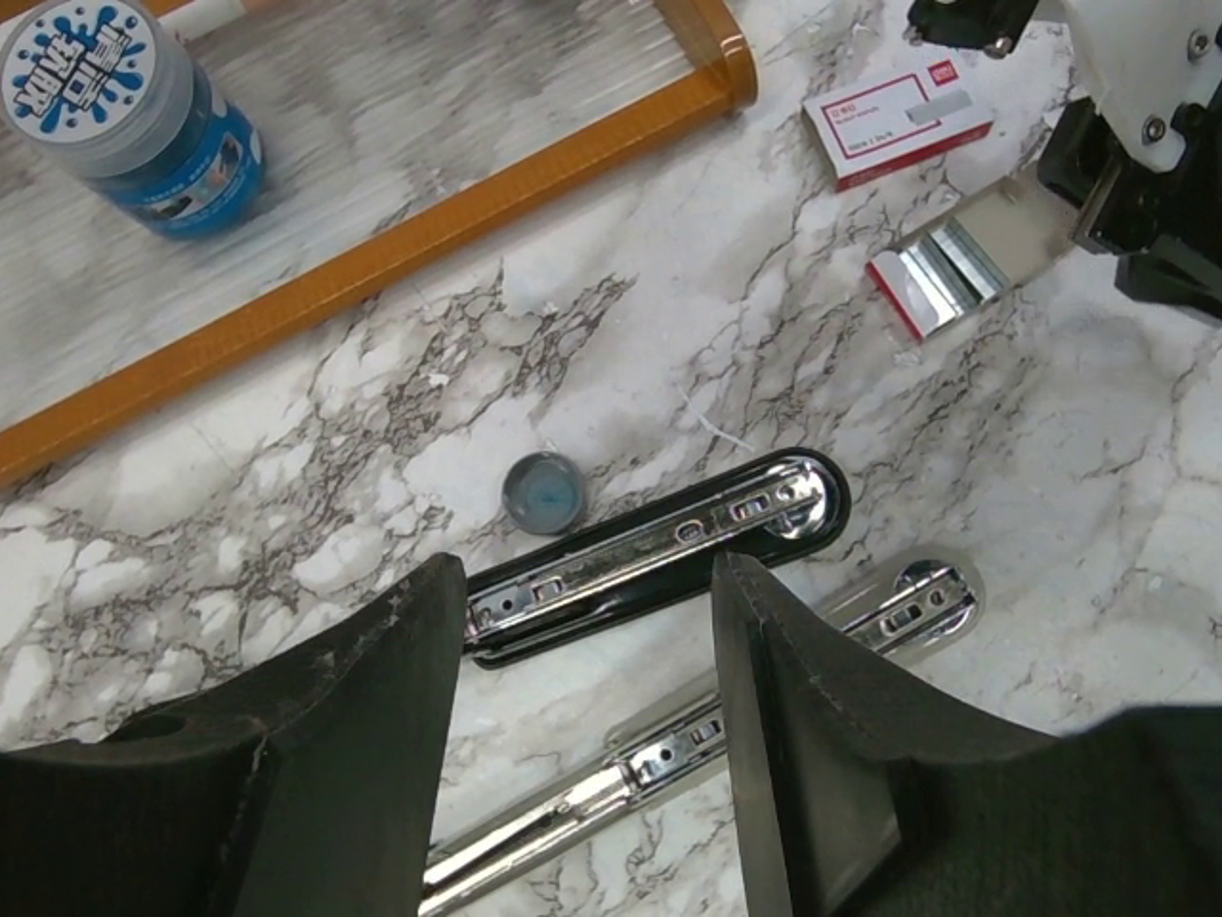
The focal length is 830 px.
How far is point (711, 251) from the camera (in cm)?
34.7
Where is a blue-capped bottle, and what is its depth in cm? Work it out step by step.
Pixel: (109, 100)
Edges: (83, 182), (185, 50)
Apparent size = sqrt((185 - 83)**2 + (182 - 50)**2) = 167 px
Actual size ~ 6.1 cm
Depth = focal length * actual size / apparent size = 830 * 6.1 / 167 = 30.3 cm
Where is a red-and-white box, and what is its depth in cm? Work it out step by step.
Pixel: (902, 115)
Edges: (823, 145), (968, 85)
Apparent size = sqrt((968 - 823)**2 + (145 - 85)**2) = 157 px
Actual size ~ 6.6 cm
Depth = focal length * actual size / apparent size = 830 * 6.6 / 157 = 34.9 cm
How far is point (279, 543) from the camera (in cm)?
34.0
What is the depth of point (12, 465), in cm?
33.3
